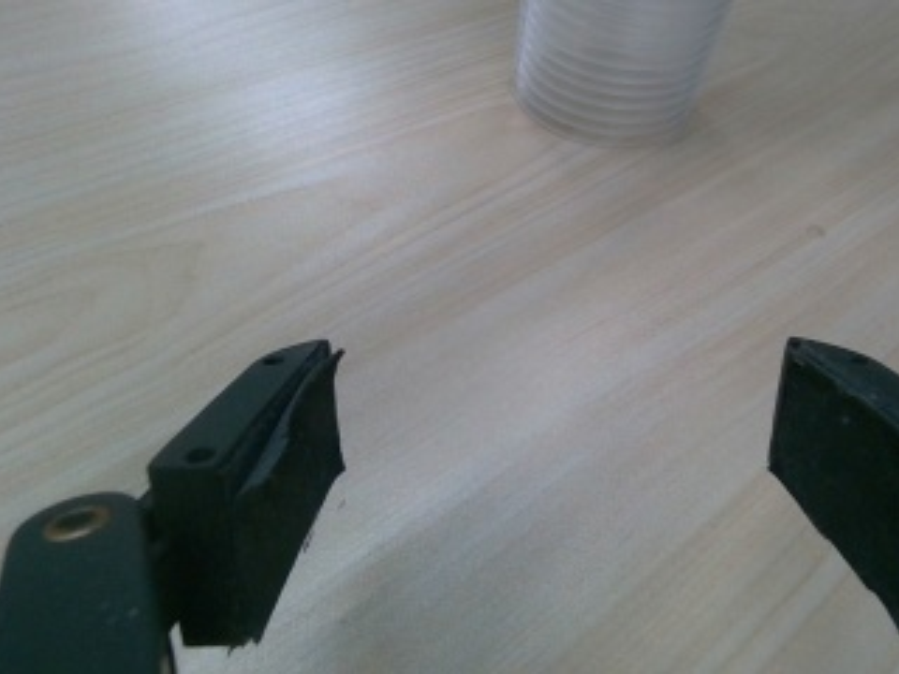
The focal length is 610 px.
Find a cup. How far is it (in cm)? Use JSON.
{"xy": [611, 57], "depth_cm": 19.8}
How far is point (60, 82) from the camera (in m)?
0.218
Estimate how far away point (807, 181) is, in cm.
22.2
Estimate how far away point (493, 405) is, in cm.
15.7
